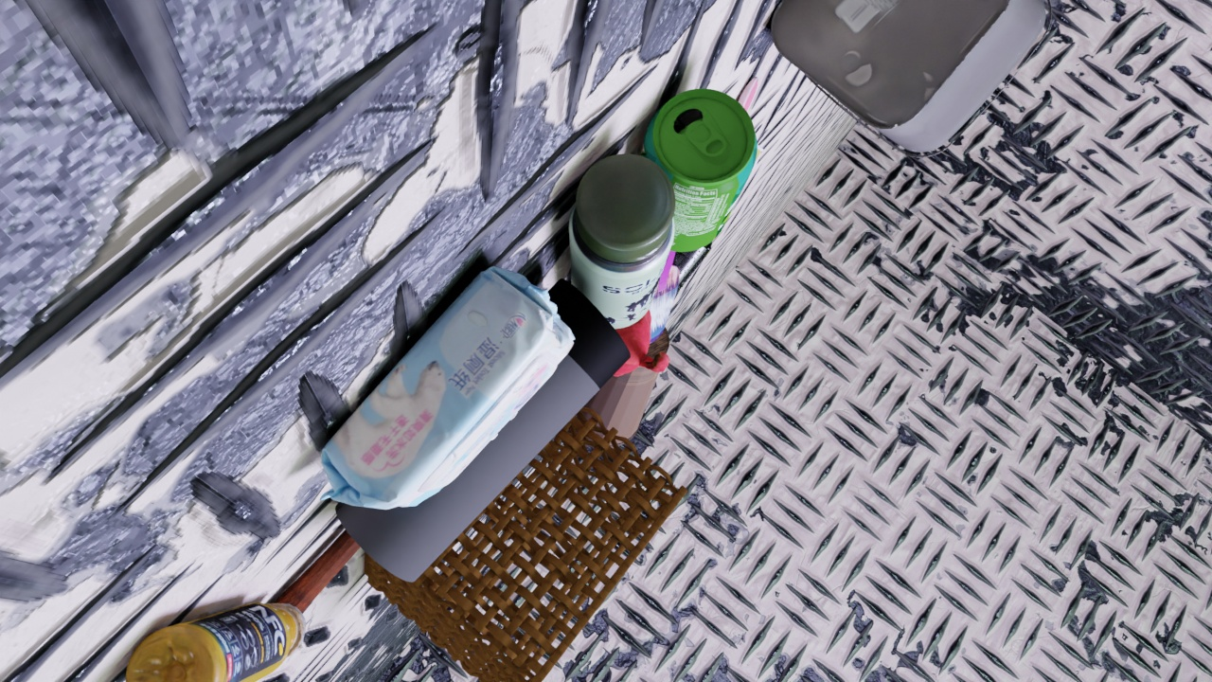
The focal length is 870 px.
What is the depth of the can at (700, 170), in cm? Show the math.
Edge pixels: (695, 88), (695, 250)
Actual size across the line of sight ≈ 12.7 cm
Size in the image = 250 − 88 = 162 px
Distance = focal length × actual size / size in the image = 870 × 12.7 / 162 = 68.2 cm
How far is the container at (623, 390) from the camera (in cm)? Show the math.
Edge pixels: (669, 335), (595, 414)
Actual size across the line of sight ≈ 14.3 cm
Size in the image = √((669 − 595)² + (414 − 335)²) = 108 px
Distance = focal length × actual size / size in the image = 870 × 14.3 / 108 = 115.2 cm
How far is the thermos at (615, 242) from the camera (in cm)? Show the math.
Edge pixels: (624, 154), (617, 330)
Actual size across the line of sight ≈ 13.6 cm
Size in the image = √((624 − 617)² + (330 − 154)²) = 176 px
Distance = focal length × actual size / size in the image = 870 × 13.6 / 176 = 67.2 cm
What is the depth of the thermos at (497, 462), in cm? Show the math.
Edge pixels: (600, 316), (366, 554)
Actual size across the line of sight ≈ 25.5 cm
Size in the image = √((600 − 366)² + (554 − 316)²) = 334 px
Distance = focal length × actual size / size in the image = 870 × 25.5 / 334 = 66.4 cm
